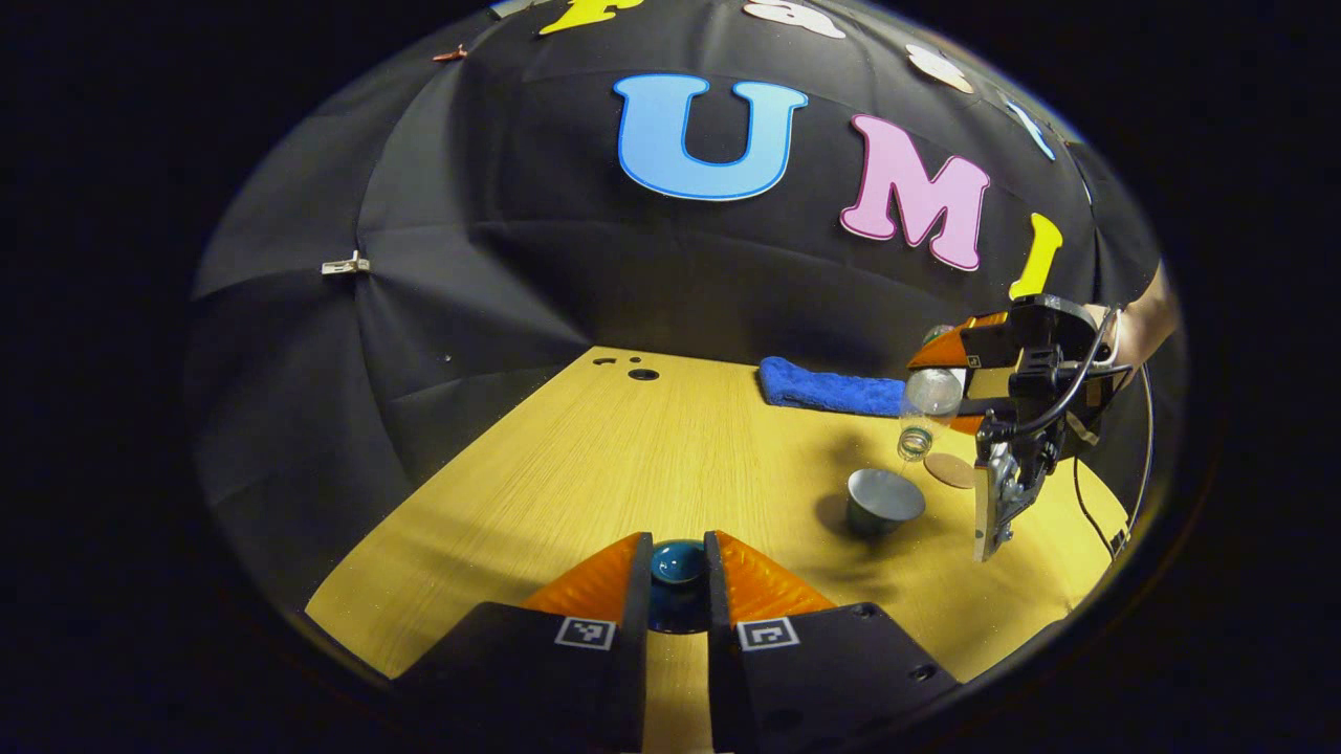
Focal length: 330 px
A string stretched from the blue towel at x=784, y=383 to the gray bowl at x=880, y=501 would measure 0.306 m.
